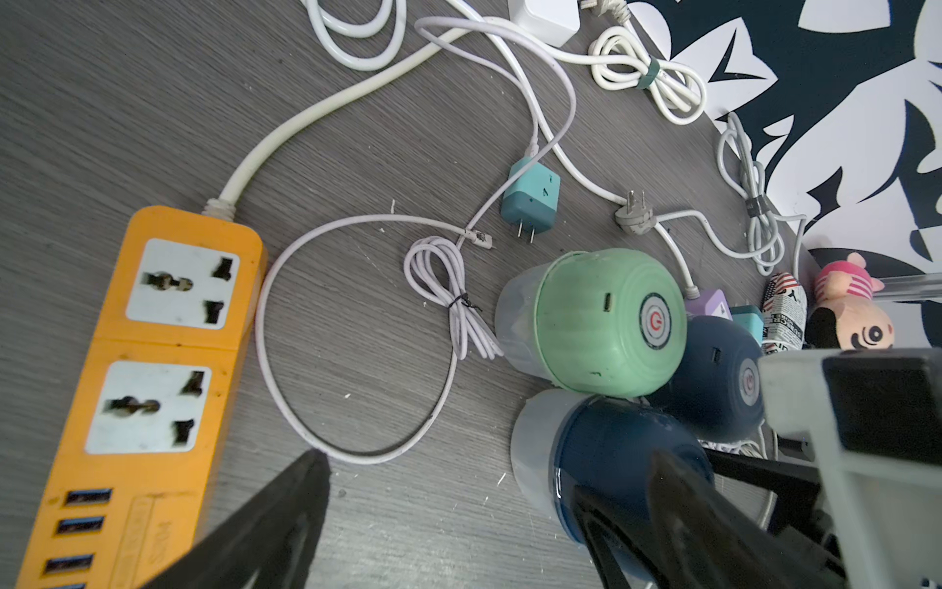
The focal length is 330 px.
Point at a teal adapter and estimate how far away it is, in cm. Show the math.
Pixel: (531, 197)
Opposite edges: (510, 224), (560, 180)
Span in pixels = √((560 − 510)² + (224 − 180)²) = 67 px
Real span ≈ 5.4 cm
Depth = focal length × real span / span in pixels = 330 × 5.4 / 67 = 26.6 cm
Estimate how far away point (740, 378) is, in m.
0.209
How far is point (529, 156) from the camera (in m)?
0.265
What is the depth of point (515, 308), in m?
0.228
